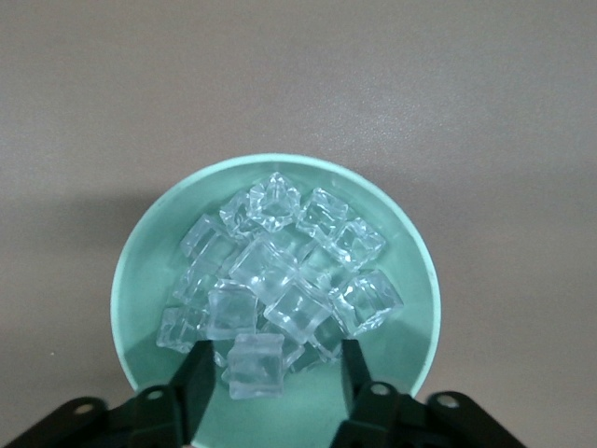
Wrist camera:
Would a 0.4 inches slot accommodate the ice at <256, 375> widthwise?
No

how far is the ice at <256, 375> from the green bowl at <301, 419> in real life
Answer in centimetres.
3.0 centimetres

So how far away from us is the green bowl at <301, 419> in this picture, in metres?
0.171 metres

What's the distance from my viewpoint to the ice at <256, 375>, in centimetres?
17.3 centimetres

